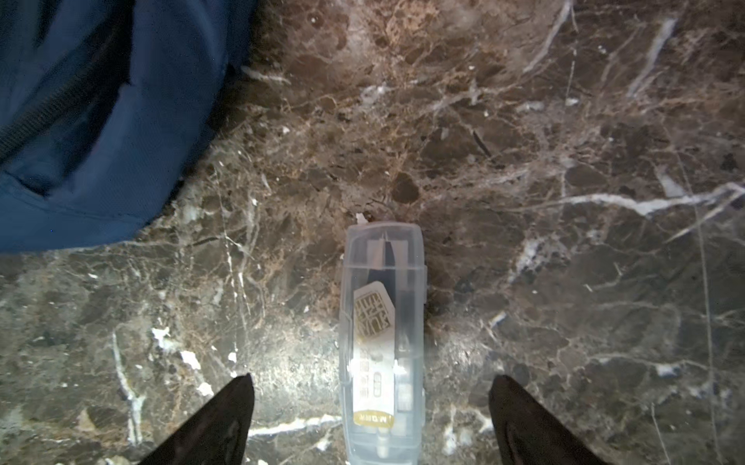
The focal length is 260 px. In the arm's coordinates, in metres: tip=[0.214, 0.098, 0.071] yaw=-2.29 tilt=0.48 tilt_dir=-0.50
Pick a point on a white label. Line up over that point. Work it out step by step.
White label: at (373, 357)
Spot straight below the gripper: (375, 341)
Error right in the picture ≈ -0.001 m
Error up in the picture ≈ -0.008 m
Picture right, in the arm's axes = (cos(yaw), sin(yaw)) = (cos(-2.29), sin(-2.29)) = (-0.659, -0.752)
Picture up, in the arm's axes = (-sin(yaw), cos(yaw)) = (0.752, -0.659)
Move = error right * picture right + error up * picture up = -0.001 * (-0.659, -0.752) + (-0.008) * (0.752, -0.659) = (-0.005, 0.006) m
Target = tip + move = (0.214, 0.098) + (-0.005, 0.006) = (0.209, 0.104) m
Length of the move = sqrt((-0.005)^2 + 0.006^2) = 0.008 m
Lined up already (within 0.02 m)? 0.008 < 0.02, so yes
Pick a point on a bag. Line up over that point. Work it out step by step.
Bag: at (115, 73)
Spot straight below the gripper: (375, 341)
Error right in the picture ≈ -0.110 m
Error up in the picture ≈ 0.118 m
Picture right, in the arm's axes = (cos(yaw), sin(yaw)) = (cos(-2.29), sin(-2.29)) = (-0.659, -0.752)
Picture up, in the arm's axes = (-sin(yaw), cos(yaw)) = (0.752, -0.659)
Move = error right * picture right + error up * picture up = -0.110 * (-0.659, -0.752) + 0.118 * (0.752, -0.659) = (0.161, 0.005) m
Target = tip + move = (0.214, 0.098) + (0.161, 0.005) = (0.375, 0.103) m
Length of the move = sqrt(0.161^2 + 0.005^2) = 0.161 m
Lined up already (within 0.02 m)? 0.161 >= 0.02, so no
